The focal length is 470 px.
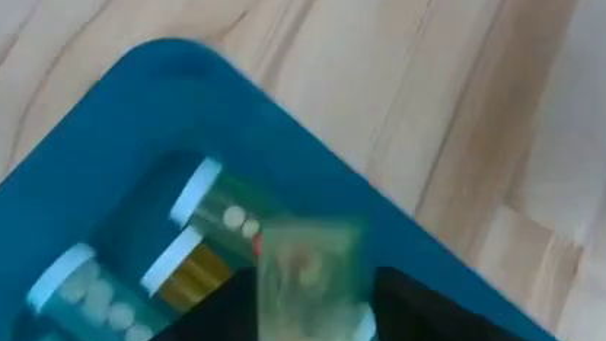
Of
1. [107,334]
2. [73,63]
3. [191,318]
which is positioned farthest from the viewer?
[73,63]

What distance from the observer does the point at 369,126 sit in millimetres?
201

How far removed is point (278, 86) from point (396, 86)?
5.1cm

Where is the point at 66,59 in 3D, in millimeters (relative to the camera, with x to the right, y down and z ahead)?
(-93, -44, 184)

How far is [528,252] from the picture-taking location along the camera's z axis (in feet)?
0.664

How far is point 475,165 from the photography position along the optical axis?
206mm

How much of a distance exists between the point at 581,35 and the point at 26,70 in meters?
0.244

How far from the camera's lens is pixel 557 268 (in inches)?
8.01

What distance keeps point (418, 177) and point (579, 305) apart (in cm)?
8.8

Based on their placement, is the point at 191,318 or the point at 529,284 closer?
the point at 191,318

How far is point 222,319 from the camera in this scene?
0.246ft

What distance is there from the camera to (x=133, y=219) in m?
0.157

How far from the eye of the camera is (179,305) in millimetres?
149

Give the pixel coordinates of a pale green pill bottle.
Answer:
(309, 283)

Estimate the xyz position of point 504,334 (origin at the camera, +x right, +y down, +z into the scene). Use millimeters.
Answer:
(31, 25, 71)

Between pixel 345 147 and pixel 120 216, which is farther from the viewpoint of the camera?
pixel 345 147

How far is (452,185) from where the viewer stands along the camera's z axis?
20.2cm

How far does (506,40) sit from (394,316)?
0.174 metres
